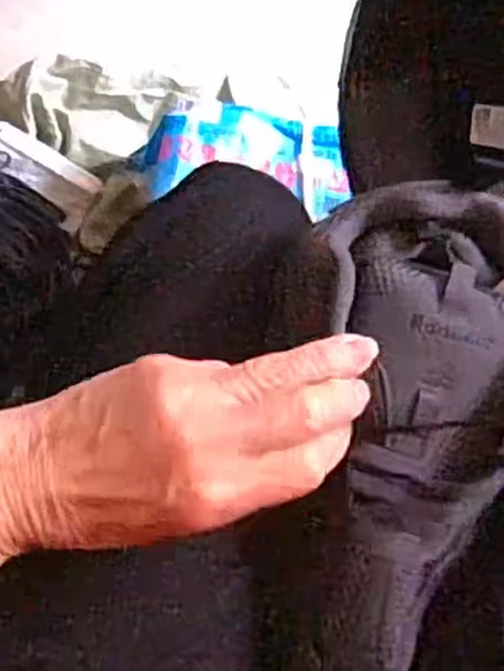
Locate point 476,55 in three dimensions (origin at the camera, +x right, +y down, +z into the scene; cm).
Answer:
(14.1, -17.7, 50.7)

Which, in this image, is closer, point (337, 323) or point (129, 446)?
point (129, 446)

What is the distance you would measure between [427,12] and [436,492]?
295 millimetres

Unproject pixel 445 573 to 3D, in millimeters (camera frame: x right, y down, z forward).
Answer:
(85, 105, 390)

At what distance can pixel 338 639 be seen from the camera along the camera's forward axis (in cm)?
38.2

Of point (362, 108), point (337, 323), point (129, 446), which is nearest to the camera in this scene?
point (129, 446)

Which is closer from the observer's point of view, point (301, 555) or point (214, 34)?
point (301, 555)

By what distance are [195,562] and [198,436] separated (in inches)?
4.14

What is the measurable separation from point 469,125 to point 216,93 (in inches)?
17.39

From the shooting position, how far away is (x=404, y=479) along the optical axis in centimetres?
37.5

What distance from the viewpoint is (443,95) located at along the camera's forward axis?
52.7 cm

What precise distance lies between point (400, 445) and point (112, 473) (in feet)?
0.441

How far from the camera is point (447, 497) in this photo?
0.379 meters

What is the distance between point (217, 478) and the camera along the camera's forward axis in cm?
30.3

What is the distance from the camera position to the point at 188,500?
0.300 meters

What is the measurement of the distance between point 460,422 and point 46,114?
648 mm

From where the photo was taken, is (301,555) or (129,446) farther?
(301,555)

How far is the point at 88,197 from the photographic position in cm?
89.1

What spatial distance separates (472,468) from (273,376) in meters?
0.111

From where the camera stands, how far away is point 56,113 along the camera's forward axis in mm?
872

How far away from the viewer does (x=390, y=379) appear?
1.212ft

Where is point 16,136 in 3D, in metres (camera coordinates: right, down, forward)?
(-0.257, -0.216, 0.853)

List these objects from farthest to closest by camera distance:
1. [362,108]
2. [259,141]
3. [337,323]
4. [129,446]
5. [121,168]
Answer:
[121,168], [259,141], [362,108], [337,323], [129,446]
